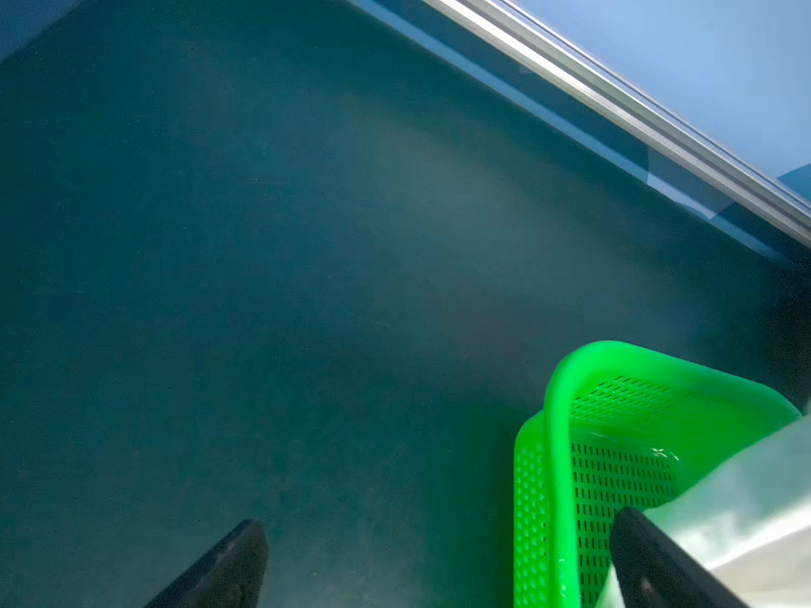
For the bright green perforated basket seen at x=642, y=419, what's the left/right correction for the gripper (cm)? Round it. Spell it out.
=> right by eighteen centimetres
How much more must the gripper move forward for its fingers to be level with the bright green perforated basket (cm)? Round it. Spell it out.
=> fifteen centimetres
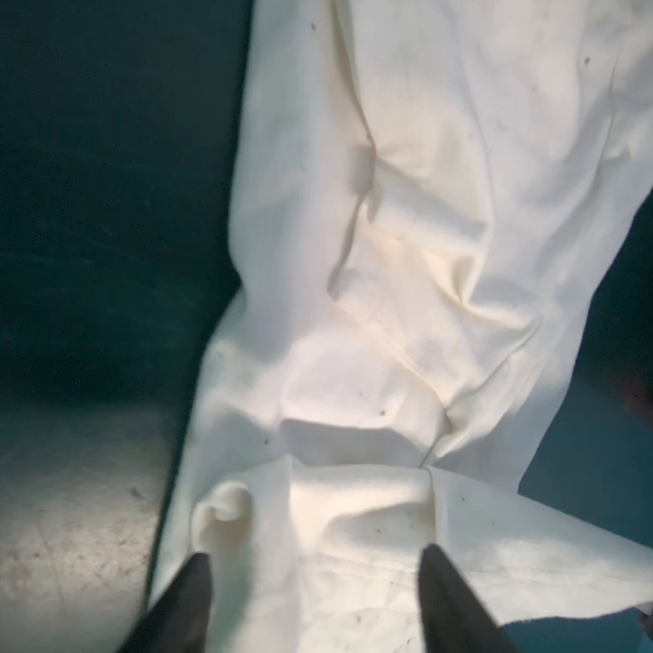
For the cloth seen at x=459, y=123, what's the left/right correction for the gripper (cm)? Round it. Spell it out.
=> right by six centimetres
How much more must the gripper move forward for its fingers to be level with the cloth seen at x=459, y=123 (cm)? Round it. Spell it out.
=> nine centimetres
